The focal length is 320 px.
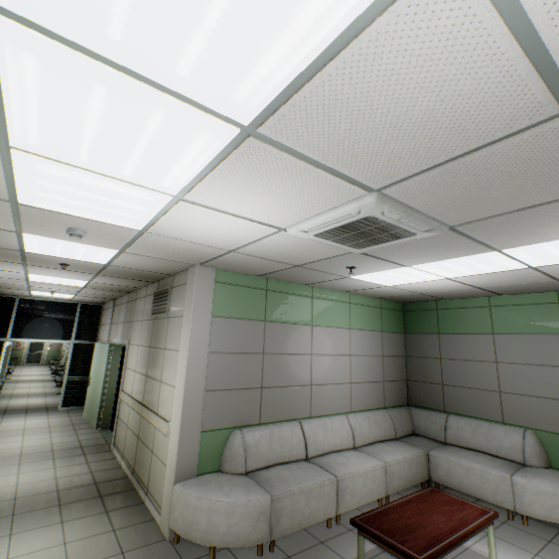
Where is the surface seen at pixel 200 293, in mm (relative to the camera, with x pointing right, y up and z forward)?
(-1114, -184, 4428)

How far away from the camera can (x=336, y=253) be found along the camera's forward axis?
11.9 feet

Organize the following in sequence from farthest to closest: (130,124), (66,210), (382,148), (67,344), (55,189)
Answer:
1. (67,344)
2. (66,210)
3. (55,189)
4. (382,148)
5. (130,124)

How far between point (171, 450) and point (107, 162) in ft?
12.1

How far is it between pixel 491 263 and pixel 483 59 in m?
3.25

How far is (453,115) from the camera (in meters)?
1.39

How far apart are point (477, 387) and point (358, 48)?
6.60 m

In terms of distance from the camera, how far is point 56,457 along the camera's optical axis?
610cm

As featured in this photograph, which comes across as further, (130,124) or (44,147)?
(44,147)

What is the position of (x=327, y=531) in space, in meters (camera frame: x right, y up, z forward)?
(0.59, -3.16, 4.17)

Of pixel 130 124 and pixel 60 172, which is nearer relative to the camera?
pixel 130 124

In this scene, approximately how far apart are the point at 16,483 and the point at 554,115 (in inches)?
294

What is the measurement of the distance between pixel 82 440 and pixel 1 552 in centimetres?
398

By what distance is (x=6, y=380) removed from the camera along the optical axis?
1484 centimetres

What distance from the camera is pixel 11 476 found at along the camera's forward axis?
17.2 ft

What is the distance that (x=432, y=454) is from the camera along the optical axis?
18.4ft

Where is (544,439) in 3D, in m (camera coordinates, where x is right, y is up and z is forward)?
(4.15, -2.49, 5.19)

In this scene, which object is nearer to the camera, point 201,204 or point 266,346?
point 201,204

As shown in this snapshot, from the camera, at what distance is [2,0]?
0.95 metres

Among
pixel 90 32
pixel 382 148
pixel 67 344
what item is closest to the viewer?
pixel 90 32

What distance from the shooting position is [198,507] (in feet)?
11.8

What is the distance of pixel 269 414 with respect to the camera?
4.90m

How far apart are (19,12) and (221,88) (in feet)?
2.24
